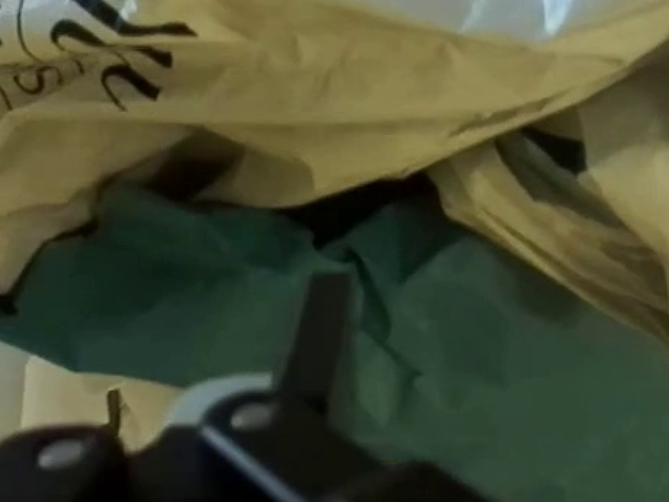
(1) depth of pixel column 642, row 270
A. 0.09 meters
B. 0.16 meters
C. 0.48 meters
D. 0.28 meters
Solution: D.
(2) the depth at pixel column 605, row 449?
A. 0.88 meters
B. 0.37 meters
C. 0.57 meters
Solution: B.
(3) I need to know which is nearer the camera, pixel column 658, row 494 or pixel column 383, row 285.
A. pixel column 383, row 285
B. pixel column 658, row 494
Solution: A.
(4) Where along the depth axis is pixel column 424, row 205, counting from the camera?
A. 0.21 meters
B. 0.32 meters
C. 0.49 meters
Solution: B.
(5) How far is pixel column 514, row 5 from where the picture was taken?
A. 0.23 meters
B. 0.12 meters
C. 0.41 meters
Solution: A.
